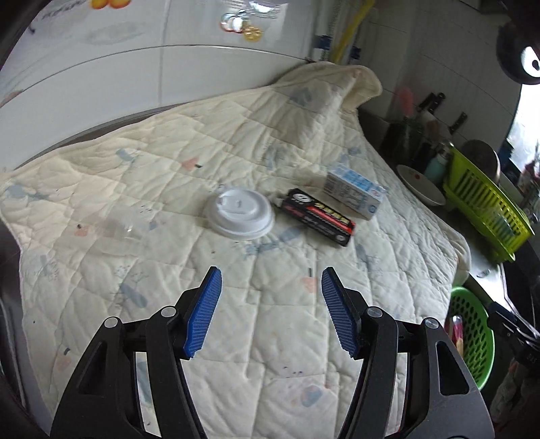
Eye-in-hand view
From the lens, the blue-and-white carton at pixel [354, 196] is about 334 mm away.
The white cup lid at pixel [240, 213] appears at a camera distance of 272 mm.
Of the surface at [294, 136] and the black box at pixel [319, 217], the one with the larger depth is the surface at [294, 136].
The depth of the surface at [182, 243] is 237 mm.
The camera sees the surface at [242, 227] at a depth of 261 mm.
The range from the camera to the surface at [385, 177] is 452 mm.
In camera coordinates, the surface at [199, 270] has a depth of 218 mm.
The distance between the lens and the surface at [131, 201] is 262 mm.
